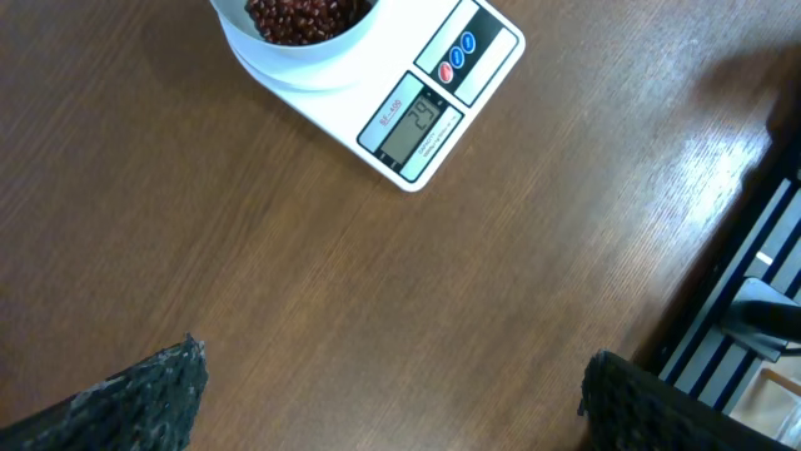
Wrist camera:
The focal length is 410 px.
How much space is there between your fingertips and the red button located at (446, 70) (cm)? 26.6cm
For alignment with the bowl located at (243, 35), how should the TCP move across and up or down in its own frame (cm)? 9.5cm left and 6.8cm up
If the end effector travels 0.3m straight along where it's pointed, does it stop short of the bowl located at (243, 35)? no
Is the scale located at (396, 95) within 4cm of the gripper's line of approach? yes
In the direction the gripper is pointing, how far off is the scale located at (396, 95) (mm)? 249mm
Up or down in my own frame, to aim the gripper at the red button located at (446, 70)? up
